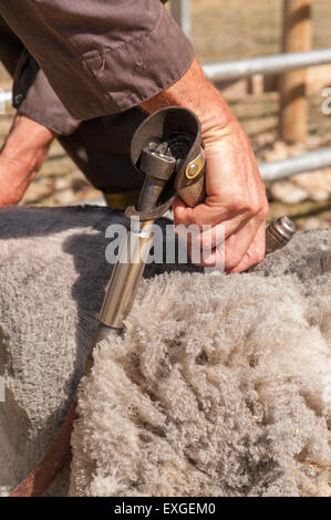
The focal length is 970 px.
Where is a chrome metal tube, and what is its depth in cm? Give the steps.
Position in the image: (126, 276)
Edge pixels: (109, 325), (145, 221)
Apparent size = √((145 - 109)² + (325 - 221)²) = 110 px
Physical size ≈ 8.5 cm
Depth = focal length · physical size / apparent size = 970 · 8.5 / 110 = 75.0 cm
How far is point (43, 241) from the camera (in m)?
0.88
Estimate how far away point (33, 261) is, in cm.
85.6
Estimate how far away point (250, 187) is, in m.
0.79
